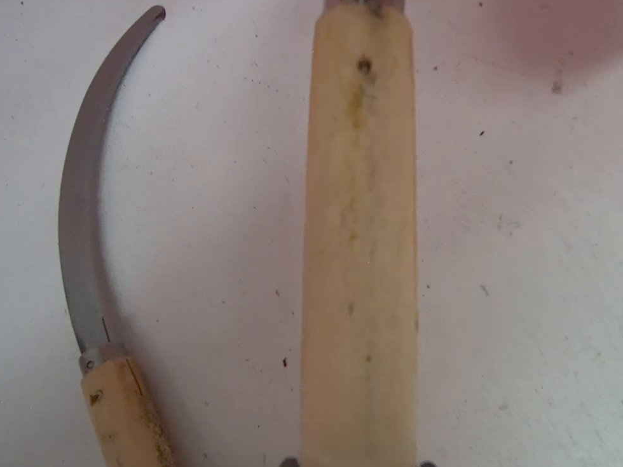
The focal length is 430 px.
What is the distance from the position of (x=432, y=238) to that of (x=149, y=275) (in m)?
0.125

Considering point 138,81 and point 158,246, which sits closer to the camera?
point 158,246

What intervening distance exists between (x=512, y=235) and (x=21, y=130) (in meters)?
0.254

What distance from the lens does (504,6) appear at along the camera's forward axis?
16.8 cm

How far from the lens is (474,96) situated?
16.4cm

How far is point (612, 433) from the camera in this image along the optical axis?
125mm

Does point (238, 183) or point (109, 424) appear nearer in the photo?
point (109, 424)

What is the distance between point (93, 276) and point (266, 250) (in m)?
0.086

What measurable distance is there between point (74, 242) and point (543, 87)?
0.710ft

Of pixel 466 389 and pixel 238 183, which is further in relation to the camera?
pixel 238 183

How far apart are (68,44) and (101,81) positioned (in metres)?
0.038

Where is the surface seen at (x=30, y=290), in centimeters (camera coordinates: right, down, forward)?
(-13.4, 2.6, 22.0)

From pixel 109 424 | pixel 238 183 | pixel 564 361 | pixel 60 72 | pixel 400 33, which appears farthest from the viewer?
pixel 60 72

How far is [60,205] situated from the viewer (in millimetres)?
225

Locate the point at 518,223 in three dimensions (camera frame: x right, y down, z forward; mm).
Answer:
(75, -3, 148)

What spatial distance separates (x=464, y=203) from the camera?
0.156 m

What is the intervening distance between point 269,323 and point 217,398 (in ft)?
0.114

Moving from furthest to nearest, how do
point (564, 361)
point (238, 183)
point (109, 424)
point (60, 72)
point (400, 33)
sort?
point (60, 72) > point (238, 183) > point (109, 424) > point (564, 361) > point (400, 33)

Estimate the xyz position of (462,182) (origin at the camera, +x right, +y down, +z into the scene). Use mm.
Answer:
(58, -18, 158)

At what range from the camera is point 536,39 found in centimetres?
16.0

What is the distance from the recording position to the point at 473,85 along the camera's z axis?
165 millimetres

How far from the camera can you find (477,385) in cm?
14.2

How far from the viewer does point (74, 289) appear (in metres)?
0.208
